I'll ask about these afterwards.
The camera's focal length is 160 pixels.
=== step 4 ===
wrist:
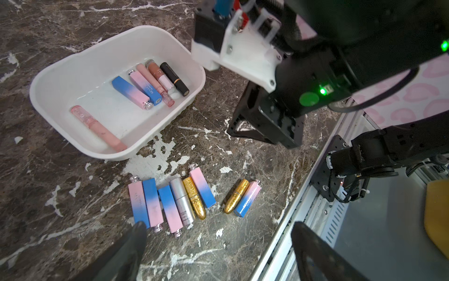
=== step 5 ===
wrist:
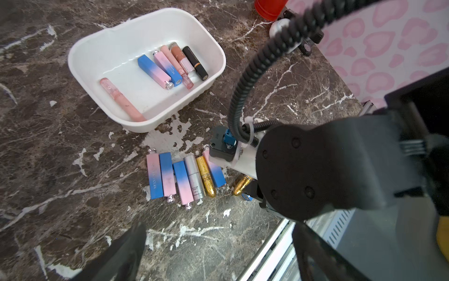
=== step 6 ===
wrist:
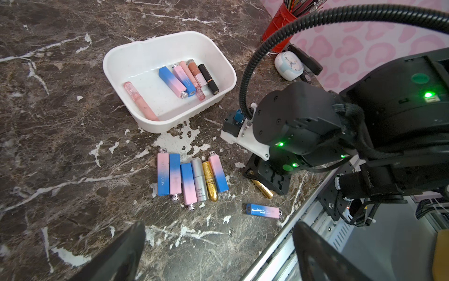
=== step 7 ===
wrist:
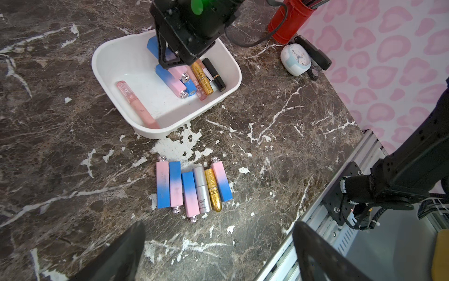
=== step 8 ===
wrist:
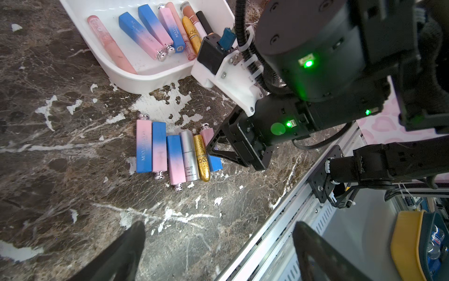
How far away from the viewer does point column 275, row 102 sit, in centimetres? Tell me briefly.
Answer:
Around 16.7 centimetres.
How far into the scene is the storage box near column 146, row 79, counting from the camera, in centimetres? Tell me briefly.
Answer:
It's about 19.3 centimetres away.
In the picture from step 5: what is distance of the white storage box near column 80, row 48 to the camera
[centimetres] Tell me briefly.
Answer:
The camera is 24.1 centimetres from the white storage box near column 80, row 48.
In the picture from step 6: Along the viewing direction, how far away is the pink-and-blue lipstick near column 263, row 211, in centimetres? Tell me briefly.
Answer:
32.3 centimetres, roughly.
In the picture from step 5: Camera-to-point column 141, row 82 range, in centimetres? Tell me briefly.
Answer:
Estimated at 31.7 centimetres.
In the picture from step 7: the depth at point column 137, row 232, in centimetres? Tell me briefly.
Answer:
Estimated at 8.0 centimetres.
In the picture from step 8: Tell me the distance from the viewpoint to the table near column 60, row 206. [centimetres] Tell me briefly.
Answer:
It's 18.2 centimetres away.
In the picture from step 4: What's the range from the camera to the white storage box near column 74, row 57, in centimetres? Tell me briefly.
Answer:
Close to 23.9 centimetres.
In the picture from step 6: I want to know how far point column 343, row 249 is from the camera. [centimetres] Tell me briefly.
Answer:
37.8 centimetres, roughly.
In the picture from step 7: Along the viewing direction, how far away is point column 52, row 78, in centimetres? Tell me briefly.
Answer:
About 26.1 centimetres from the camera.
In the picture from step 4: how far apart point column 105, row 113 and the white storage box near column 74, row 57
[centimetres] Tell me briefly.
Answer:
Roughly 8.8 centimetres in a straight line.
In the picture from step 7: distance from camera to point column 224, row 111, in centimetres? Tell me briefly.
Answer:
Roughly 37.1 centimetres from the viewpoint.
